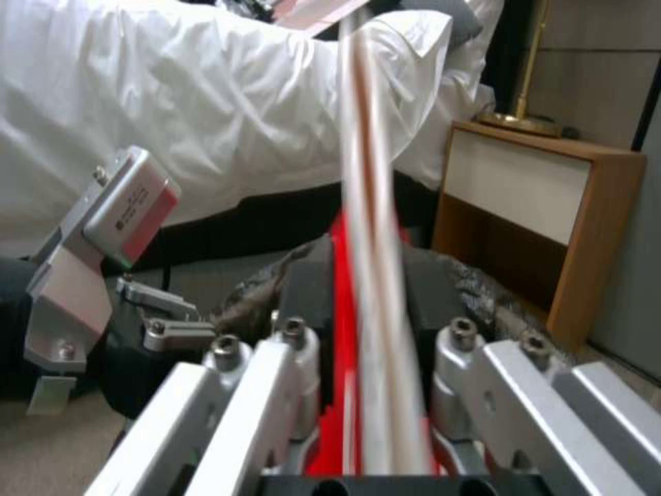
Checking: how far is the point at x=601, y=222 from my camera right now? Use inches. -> 32.0 in
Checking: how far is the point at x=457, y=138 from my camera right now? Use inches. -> 37.7 in
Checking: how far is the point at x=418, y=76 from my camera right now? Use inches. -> 29.5 in
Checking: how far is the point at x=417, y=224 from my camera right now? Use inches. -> 41.4 in
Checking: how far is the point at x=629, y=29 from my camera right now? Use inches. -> 33.9 in
